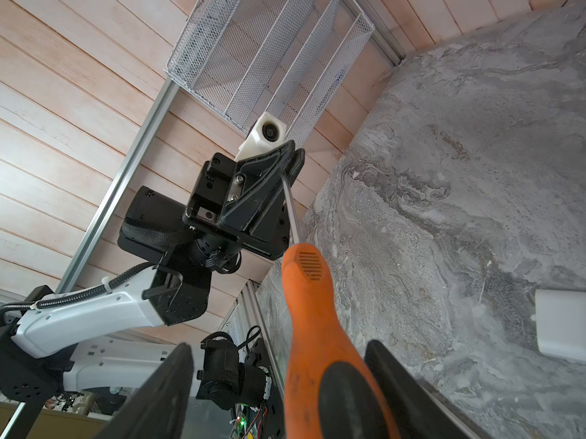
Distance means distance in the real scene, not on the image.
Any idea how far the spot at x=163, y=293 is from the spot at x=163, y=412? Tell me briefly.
Roughly 0.236 m.
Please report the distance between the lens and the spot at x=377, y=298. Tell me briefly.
0.390 m from the camera.
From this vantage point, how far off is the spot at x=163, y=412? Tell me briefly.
Around 0.066 m.
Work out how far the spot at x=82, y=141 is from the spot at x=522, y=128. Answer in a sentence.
I'd say 0.797 m.
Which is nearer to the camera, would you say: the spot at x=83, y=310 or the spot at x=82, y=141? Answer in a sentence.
The spot at x=83, y=310 sits closer.
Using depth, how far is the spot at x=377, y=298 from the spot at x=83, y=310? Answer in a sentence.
It comes to 0.399 m.
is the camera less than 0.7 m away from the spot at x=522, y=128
Yes
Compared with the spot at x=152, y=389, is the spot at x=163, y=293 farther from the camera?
Yes
